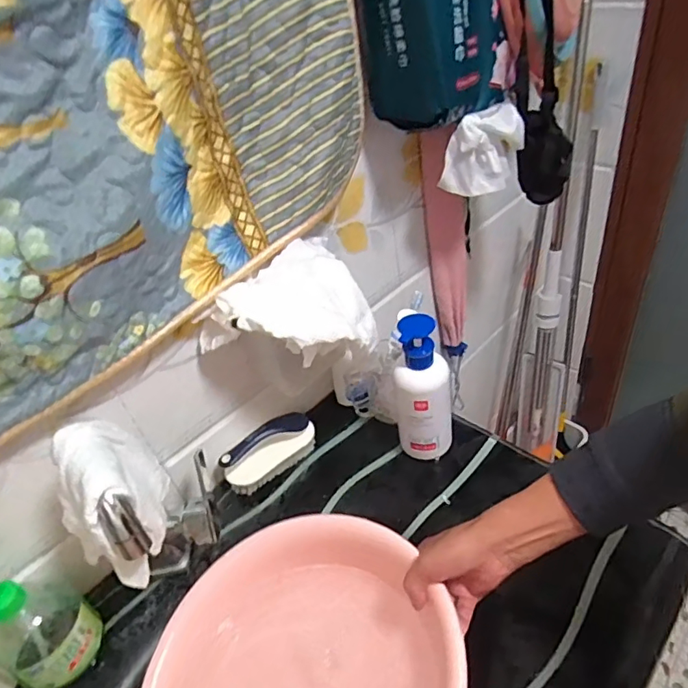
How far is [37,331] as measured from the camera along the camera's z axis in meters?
0.437

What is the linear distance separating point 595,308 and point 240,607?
4.223 feet

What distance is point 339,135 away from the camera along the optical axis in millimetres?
597

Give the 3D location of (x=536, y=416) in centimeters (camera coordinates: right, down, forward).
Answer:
(53.4, 20.1, 139.3)

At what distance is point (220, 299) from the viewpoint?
549 millimetres

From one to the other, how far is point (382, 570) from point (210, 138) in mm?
499

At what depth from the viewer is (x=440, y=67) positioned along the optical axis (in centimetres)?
58.1

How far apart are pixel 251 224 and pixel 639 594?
1.881 ft

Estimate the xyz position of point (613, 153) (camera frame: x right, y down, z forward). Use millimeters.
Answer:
(609, -428, 1133)

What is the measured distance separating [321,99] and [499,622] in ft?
1.938

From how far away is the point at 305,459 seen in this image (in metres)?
0.727

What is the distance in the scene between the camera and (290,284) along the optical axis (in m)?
0.576

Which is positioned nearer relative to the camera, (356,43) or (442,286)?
(356,43)

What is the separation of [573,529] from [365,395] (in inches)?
14.97

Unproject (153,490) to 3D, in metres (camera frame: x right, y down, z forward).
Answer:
(-0.180, 0.140, 0.508)

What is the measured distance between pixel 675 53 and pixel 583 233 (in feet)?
1.396

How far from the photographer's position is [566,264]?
4.295 feet

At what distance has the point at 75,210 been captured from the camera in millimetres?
438

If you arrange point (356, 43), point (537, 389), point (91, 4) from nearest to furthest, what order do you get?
point (91, 4)
point (356, 43)
point (537, 389)

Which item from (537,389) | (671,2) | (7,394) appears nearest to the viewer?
(7,394)

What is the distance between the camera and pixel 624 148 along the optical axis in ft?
3.627

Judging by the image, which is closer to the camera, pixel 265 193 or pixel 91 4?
pixel 91 4
